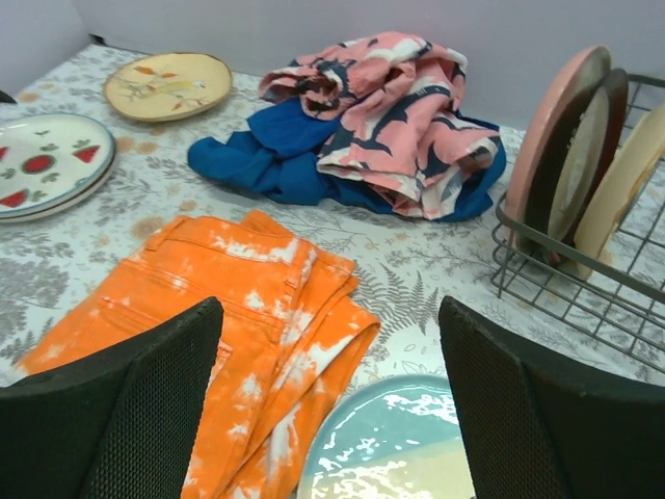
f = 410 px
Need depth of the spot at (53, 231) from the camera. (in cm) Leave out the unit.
48.3

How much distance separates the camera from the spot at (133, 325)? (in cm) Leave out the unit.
37.2

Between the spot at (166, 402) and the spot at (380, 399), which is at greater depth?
spot at (380, 399)

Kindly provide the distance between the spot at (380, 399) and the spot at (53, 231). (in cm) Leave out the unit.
42.6

